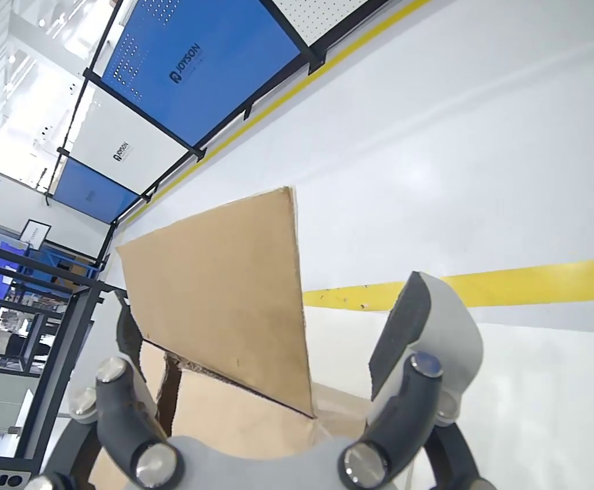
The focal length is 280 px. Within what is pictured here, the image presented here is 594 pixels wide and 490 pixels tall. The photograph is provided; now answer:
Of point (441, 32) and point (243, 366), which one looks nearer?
point (243, 366)

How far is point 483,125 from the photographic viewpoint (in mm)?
983

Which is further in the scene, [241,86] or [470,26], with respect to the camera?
[241,86]

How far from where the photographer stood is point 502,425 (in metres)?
0.204

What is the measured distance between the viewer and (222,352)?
7.34 inches

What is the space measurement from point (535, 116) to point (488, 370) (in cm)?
99.8

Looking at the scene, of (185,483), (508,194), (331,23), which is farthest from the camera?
(331,23)

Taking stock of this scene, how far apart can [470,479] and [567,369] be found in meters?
0.195

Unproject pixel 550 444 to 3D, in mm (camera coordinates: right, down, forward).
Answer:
(175, 136, 181)

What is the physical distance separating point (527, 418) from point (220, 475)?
9.66 inches

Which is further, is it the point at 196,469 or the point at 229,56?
the point at 229,56

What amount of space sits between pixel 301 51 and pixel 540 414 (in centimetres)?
228.6

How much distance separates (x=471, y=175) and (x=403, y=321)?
1.024 m

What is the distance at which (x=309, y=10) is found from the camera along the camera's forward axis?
1746 mm

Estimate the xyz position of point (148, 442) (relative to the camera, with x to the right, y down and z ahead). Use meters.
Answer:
(-0.034, 0.045, 0.058)

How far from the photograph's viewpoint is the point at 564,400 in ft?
0.611

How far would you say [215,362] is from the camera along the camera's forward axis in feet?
0.639

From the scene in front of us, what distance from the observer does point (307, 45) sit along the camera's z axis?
1.933m

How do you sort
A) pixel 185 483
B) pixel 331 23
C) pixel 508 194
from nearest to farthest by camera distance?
pixel 185 483, pixel 508 194, pixel 331 23

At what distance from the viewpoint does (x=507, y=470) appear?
0.190m

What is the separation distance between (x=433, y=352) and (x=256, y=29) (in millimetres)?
2324

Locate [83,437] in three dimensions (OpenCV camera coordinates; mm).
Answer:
(-58, 53, 67)

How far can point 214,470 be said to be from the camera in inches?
2.09
